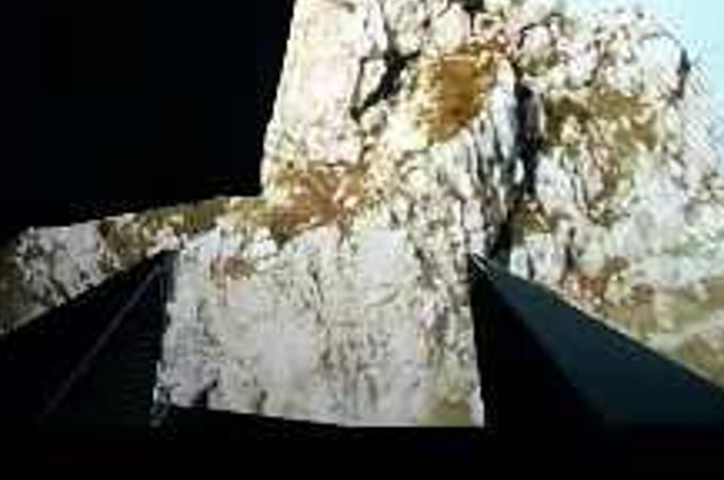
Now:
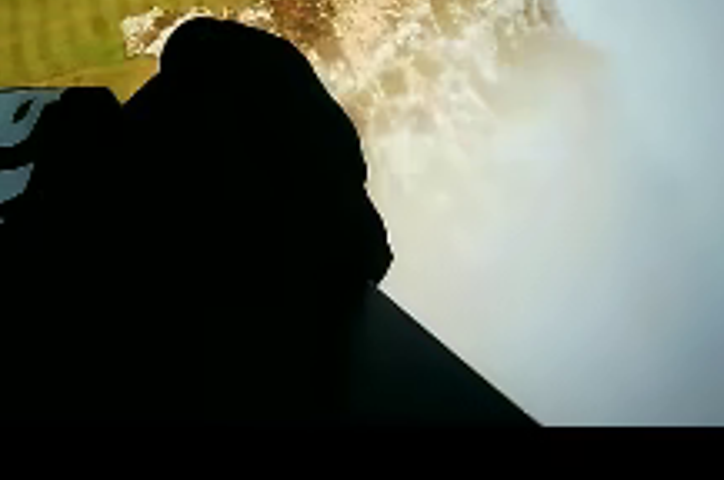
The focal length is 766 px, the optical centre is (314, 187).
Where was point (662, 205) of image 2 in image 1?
out of view
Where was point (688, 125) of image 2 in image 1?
out of view
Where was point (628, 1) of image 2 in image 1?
out of view
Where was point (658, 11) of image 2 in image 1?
out of view
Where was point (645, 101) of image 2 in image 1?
out of view
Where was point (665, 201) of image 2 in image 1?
out of view
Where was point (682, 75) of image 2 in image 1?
out of view
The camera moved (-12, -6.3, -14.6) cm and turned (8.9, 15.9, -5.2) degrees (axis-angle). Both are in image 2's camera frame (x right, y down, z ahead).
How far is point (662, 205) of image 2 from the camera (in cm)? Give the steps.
In image 1: out of view, so can't triangulate
Estimated depth ≈ 44.6 cm
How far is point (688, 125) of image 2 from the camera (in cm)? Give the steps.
In image 1: out of view, so can't triangulate
Estimated depth ≈ 44.0 cm
